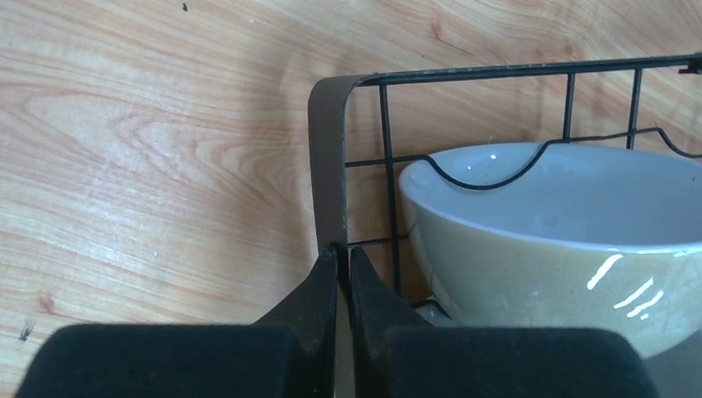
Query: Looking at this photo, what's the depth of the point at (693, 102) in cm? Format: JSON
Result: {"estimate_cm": 25.7}
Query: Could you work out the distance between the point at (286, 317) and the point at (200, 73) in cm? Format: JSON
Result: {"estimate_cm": 12.8}
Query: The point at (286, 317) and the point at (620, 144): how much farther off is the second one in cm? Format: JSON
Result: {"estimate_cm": 16.2}
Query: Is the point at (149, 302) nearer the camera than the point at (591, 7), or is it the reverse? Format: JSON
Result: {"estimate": "point at (149, 302)"}
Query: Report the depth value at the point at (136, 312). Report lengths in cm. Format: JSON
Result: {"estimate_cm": 18.4}
